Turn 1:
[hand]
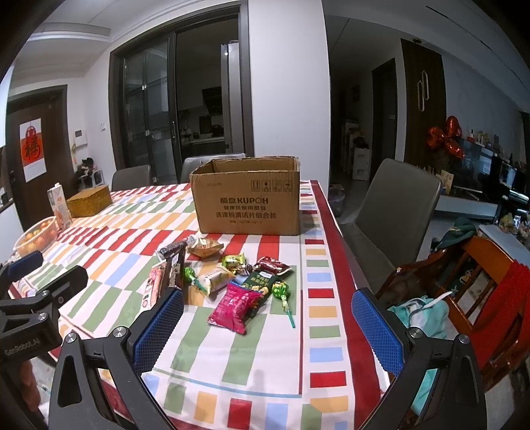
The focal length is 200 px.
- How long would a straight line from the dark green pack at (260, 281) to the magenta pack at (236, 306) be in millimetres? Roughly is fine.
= 74
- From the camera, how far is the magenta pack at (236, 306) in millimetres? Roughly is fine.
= 248
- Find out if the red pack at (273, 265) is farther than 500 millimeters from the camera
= no
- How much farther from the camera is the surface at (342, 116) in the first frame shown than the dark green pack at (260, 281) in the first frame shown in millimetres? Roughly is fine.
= 3292
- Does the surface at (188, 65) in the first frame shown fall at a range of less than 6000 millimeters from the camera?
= yes
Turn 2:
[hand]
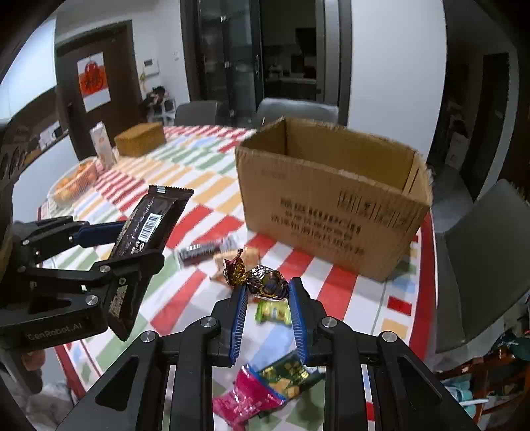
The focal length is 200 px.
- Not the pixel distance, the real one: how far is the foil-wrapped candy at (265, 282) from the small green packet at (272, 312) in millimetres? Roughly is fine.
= 129
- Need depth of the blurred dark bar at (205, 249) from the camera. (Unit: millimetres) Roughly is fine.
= 293
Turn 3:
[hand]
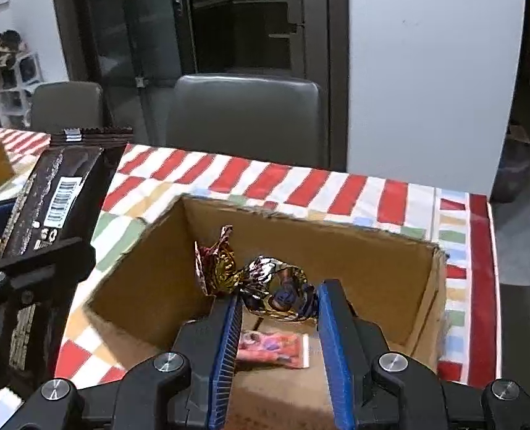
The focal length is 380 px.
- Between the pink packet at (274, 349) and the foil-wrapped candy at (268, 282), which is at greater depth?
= pink packet
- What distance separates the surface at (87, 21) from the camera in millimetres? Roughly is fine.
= 1715
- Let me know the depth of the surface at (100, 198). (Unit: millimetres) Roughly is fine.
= 152
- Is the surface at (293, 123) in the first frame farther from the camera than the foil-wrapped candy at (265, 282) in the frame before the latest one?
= yes
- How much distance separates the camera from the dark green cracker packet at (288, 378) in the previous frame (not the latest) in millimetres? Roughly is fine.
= 169
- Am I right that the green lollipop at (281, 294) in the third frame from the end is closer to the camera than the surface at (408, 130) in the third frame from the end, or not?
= yes
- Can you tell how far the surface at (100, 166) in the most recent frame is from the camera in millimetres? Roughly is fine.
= 151
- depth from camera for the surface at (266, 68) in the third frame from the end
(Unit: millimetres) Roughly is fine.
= 1183
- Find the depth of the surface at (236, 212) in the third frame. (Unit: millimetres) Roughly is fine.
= 322
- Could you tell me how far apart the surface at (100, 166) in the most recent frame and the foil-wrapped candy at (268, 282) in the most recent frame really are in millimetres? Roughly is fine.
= 89
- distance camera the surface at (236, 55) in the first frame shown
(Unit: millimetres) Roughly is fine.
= 1245
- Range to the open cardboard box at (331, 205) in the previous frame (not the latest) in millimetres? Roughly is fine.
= 210
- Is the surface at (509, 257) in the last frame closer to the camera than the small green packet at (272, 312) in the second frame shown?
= no
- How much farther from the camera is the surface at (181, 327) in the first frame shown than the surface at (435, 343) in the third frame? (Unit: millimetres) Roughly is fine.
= 42
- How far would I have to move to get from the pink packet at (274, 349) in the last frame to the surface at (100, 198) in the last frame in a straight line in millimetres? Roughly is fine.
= 253
